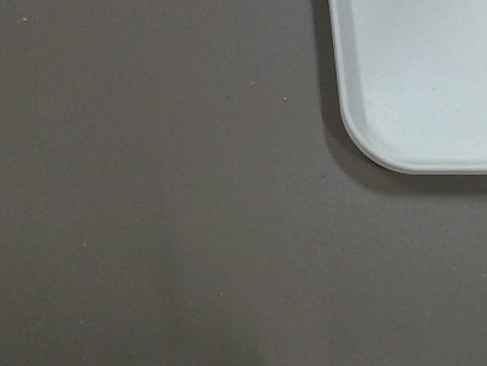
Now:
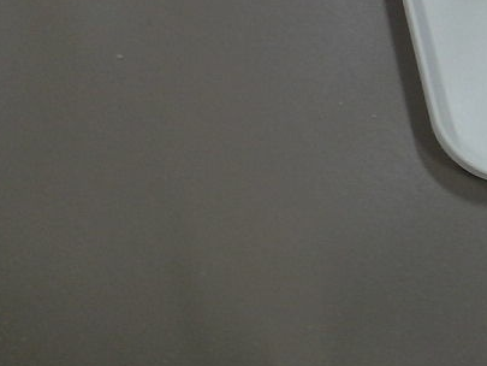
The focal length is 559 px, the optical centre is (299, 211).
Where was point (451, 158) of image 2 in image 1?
[359, 146]
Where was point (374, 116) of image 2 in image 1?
[285, 98]
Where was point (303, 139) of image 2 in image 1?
[209, 116]
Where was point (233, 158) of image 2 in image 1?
[134, 130]
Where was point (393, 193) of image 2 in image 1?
[295, 177]
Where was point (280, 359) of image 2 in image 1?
[159, 335]
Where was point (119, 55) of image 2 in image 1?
[26, 18]
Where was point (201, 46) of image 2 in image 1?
[113, 15]
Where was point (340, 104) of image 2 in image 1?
[252, 84]
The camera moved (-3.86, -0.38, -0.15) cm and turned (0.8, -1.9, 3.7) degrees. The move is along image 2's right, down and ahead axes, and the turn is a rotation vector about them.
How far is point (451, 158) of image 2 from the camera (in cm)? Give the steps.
In image 1: (359, 146)
Lens distortion: small
With the camera's turn undone = (359, 146) rotated by (-0.8, 1.9, -3.7) degrees = (374, 149)
Shift in x = 374 - 451 = -77 px
Pixels from centre = 374 - 299 = 75 px
Depth = (focal length * move right - pixels from centre * move ahead) / shift = (559 * (-3.86) - 75 * (-0.15)) / (-77) = (-2157.74 - (-11.25)) / (-77) = -2146.49 / (-77) = 27.9 cm
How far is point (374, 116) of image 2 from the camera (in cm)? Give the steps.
In image 1: (285, 98)
Lens distortion: small
With the camera's turn undone = (285, 98) rotated by (-0.8, 1.9, -3.7) degrees = (297, 107)
Shift in x = 297 - 374 = -77 px
Pixels from centre = 297 - 299 = -2 px
Depth = (focal length * move right - pixels from centre * move ahead) / shift = (559 * (-3.86) - (-2) * (-0.15)) / (-77) = (-2157.74 - 0.3) / (-77) = -2158.04 / (-77) = 28.0 cm
